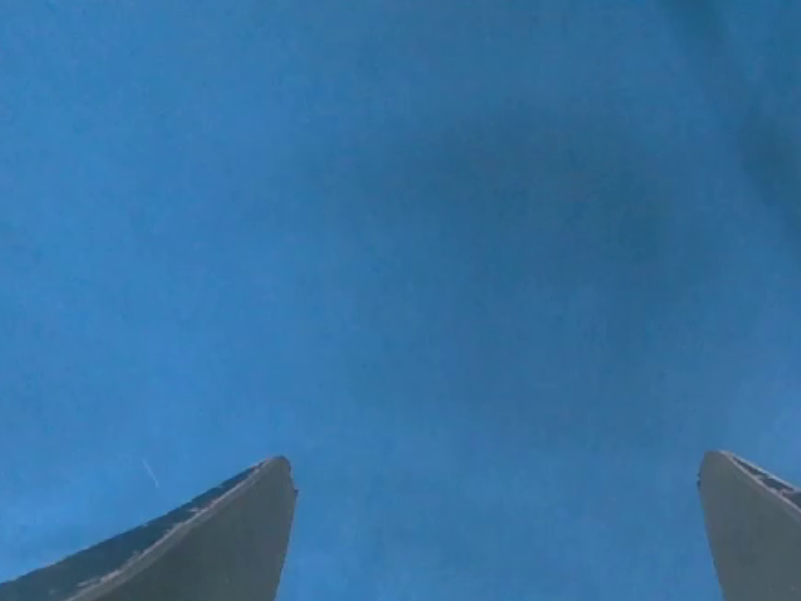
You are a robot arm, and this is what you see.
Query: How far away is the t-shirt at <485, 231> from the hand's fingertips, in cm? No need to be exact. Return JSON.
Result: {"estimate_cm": 13}
